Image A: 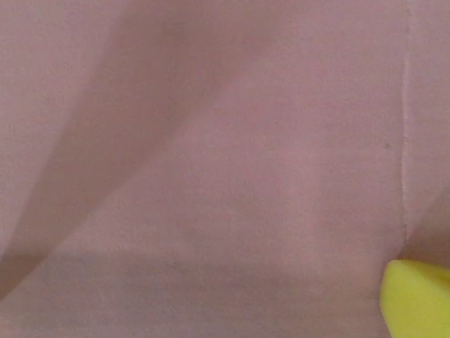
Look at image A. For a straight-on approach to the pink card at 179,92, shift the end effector 0 centimetres left and 4 centimetres up.
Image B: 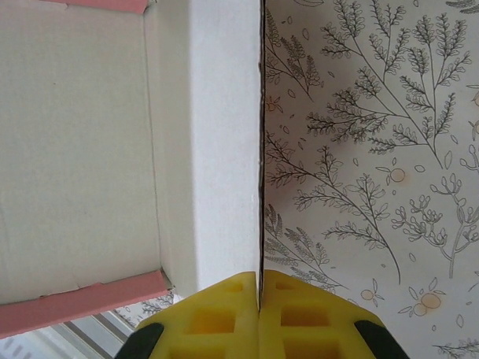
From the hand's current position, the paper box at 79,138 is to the left.
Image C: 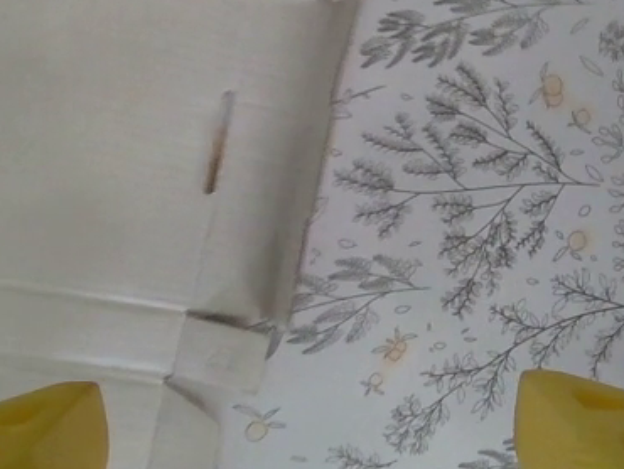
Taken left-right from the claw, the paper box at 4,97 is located 11 centimetres left.
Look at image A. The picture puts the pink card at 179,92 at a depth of 9 centimetres.
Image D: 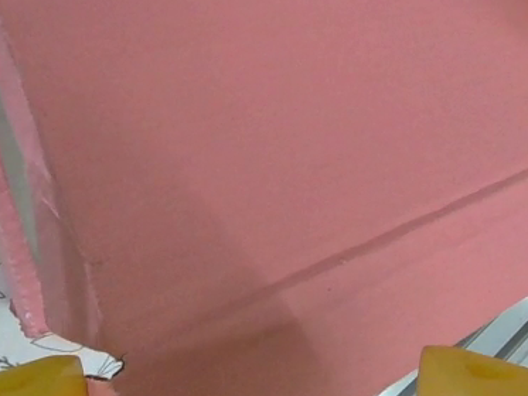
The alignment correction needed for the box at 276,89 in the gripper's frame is 1 centimetre right and 3 centimetres up.
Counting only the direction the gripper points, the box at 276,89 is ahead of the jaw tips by 6 centimetres.
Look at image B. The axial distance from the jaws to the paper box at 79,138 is 12 centimetres.
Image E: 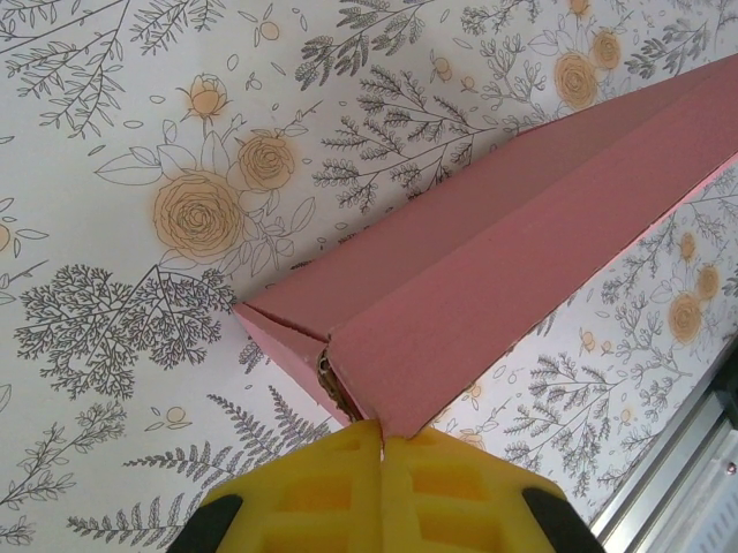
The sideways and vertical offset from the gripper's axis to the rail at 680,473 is 24 centimetres right and 22 centimetres down.
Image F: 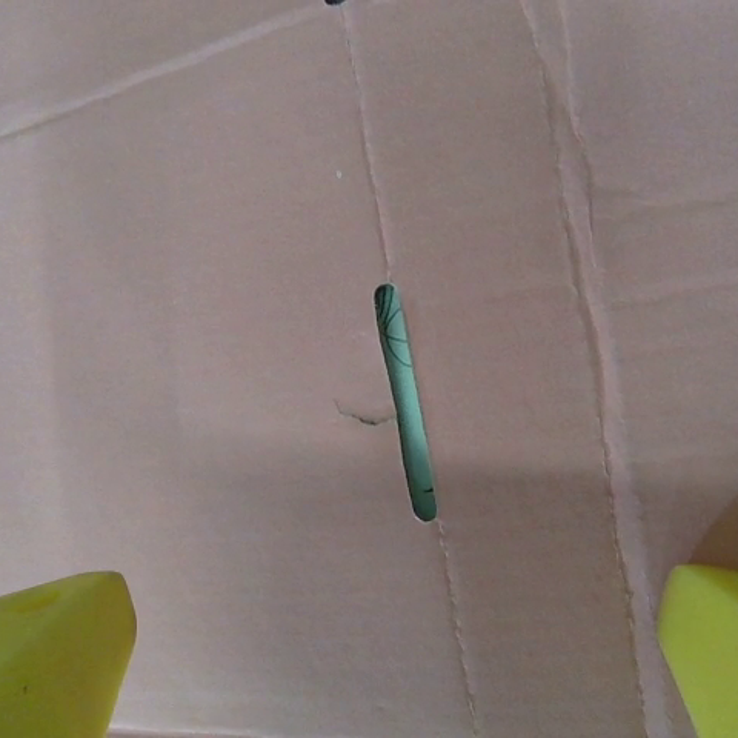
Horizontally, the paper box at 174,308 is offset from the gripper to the left.
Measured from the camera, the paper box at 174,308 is 11 centimetres away.
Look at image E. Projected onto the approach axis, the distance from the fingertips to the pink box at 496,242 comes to 4 centimetres.
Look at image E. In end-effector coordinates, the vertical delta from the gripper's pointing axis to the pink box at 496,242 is 3 centimetres up.
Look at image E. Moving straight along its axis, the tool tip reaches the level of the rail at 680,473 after 18 centimetres.
